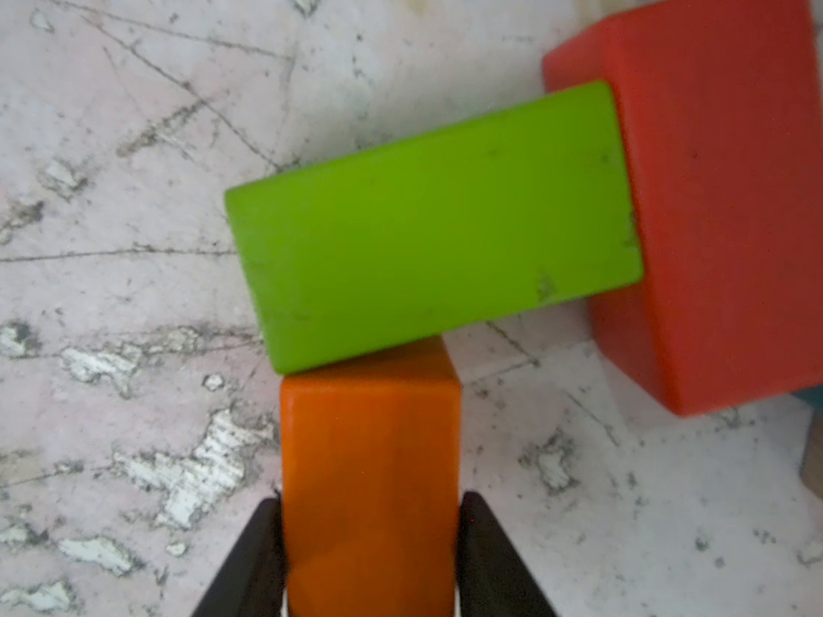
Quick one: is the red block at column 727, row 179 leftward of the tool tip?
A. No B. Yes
A
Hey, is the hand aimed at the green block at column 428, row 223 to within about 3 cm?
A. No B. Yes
A
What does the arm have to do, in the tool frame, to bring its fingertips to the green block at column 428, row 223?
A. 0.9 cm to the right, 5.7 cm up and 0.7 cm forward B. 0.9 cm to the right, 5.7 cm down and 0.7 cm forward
A
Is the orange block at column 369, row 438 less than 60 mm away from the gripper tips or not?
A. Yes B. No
A
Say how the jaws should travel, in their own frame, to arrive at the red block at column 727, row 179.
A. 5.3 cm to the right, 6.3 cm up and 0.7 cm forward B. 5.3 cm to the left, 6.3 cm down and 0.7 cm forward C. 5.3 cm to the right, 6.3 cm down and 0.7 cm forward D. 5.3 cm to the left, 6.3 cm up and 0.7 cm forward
A
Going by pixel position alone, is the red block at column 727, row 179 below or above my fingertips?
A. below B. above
B
